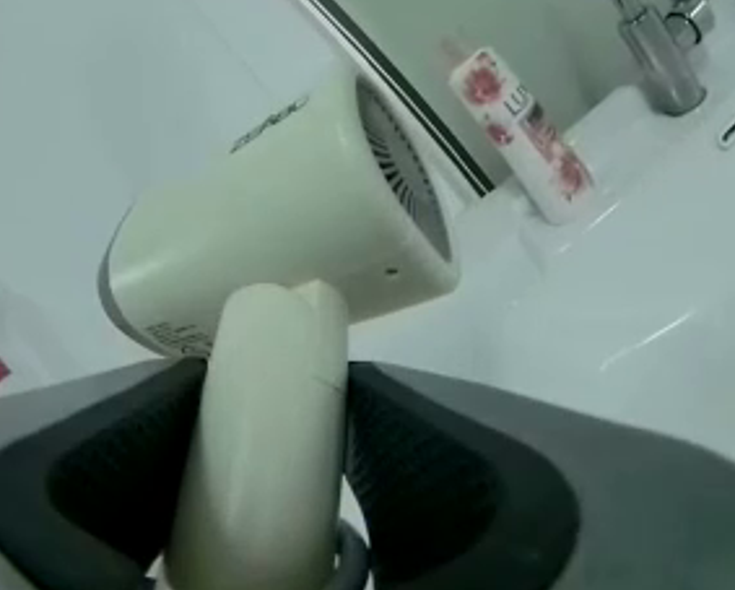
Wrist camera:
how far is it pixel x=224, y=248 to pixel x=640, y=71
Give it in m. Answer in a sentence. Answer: Pixel x=224, y=248 and pixel x=640, y=71 sit about 0.444 m from each other.
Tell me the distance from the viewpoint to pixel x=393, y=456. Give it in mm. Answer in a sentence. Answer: Relative to the camera, pixel x=393, y=456 sits at a depth of 88 mm.
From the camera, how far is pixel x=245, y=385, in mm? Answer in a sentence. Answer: The camera is separated from pixel x=245, y=385 by 88 mm.
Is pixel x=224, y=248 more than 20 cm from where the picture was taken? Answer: No
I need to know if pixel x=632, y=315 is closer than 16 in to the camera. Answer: Yes
